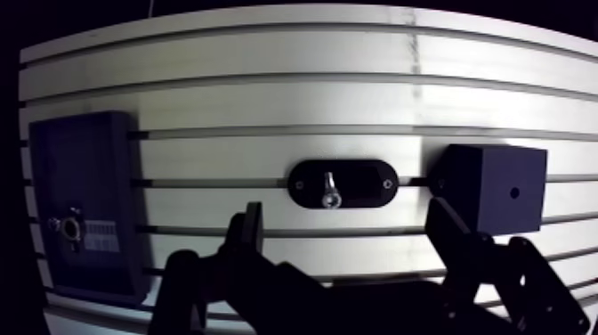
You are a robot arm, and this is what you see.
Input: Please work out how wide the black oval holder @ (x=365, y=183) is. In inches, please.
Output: Around 1.8 in.
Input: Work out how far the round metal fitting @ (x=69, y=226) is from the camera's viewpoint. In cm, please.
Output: Around 33.8 cm.
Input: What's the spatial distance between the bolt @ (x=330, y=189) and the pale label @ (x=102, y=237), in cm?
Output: Around 25.7 cm.
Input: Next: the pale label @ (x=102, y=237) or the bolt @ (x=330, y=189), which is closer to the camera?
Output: The bolt.
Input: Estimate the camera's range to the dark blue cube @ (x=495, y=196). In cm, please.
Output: Around 24.5 cm.
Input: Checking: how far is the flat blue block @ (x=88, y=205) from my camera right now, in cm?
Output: Around 33.6 cm.
